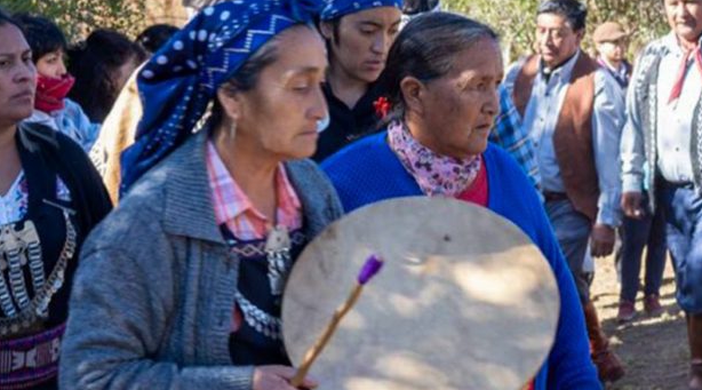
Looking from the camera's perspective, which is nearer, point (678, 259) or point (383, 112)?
point (383, 112)

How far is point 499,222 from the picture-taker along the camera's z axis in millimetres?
3274

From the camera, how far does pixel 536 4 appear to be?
52.1 ft

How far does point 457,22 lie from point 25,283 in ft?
4.14

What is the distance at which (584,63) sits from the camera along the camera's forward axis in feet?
27.7

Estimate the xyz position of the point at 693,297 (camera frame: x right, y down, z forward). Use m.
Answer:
(1.60, 0.48, 7.37)

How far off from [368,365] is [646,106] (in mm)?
4980

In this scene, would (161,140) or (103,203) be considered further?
(103,203)

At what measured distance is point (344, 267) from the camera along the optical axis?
306cm

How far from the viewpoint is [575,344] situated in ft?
12.8

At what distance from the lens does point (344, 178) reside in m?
3.82

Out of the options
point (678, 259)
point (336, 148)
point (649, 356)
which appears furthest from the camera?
point (649, 356)

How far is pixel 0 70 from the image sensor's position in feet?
13.2

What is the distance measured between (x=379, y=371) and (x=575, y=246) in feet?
17.8

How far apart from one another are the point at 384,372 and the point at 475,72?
1074 millimetres

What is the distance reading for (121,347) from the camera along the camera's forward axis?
286 cm

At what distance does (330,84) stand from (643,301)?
677cm

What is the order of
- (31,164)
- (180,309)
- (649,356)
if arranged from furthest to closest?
(649,356), (31,164), (180,309)

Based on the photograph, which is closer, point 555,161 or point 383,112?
point 383,112

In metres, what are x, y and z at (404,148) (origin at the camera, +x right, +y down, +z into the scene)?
(0.13, -0.12, 3.87)

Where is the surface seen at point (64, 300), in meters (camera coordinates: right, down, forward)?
(-0.73, 0.27, 3.96)

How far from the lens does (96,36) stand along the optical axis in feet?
21.2

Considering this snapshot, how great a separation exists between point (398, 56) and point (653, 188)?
13.1 ft
